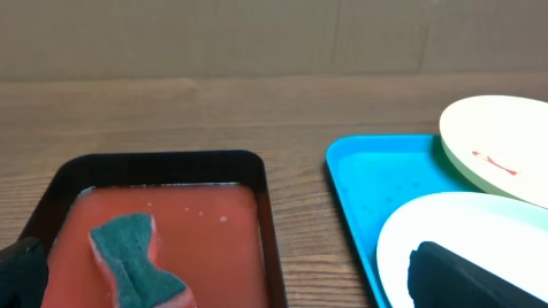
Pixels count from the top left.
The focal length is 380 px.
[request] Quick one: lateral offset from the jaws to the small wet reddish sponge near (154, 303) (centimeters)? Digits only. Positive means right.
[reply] -4.6
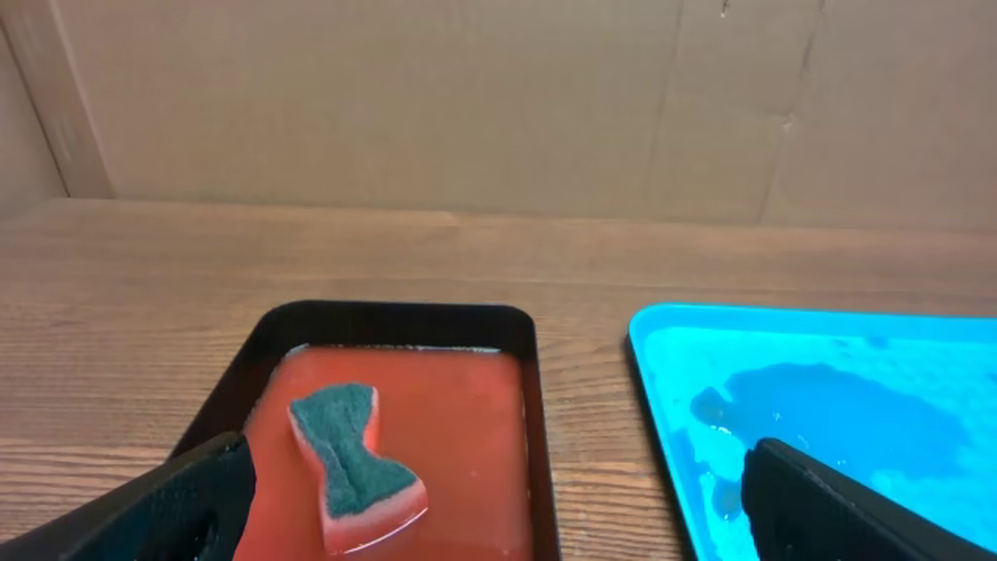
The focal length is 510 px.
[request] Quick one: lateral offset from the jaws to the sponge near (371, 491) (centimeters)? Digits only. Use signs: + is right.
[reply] -6.1
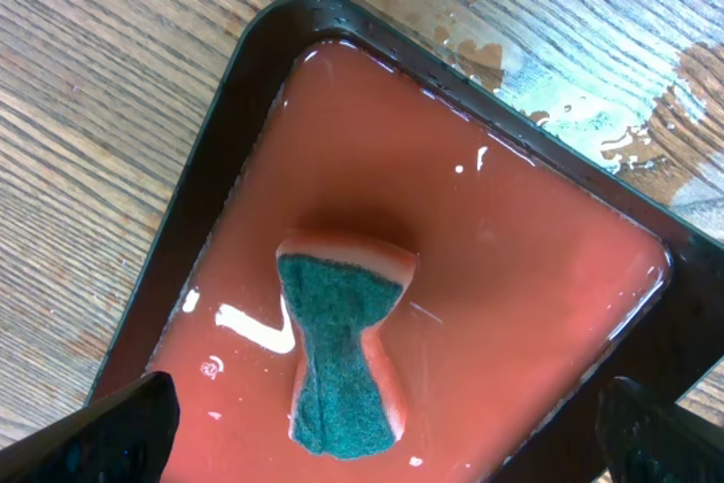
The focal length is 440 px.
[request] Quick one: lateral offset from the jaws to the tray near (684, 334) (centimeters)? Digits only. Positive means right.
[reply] 11.9
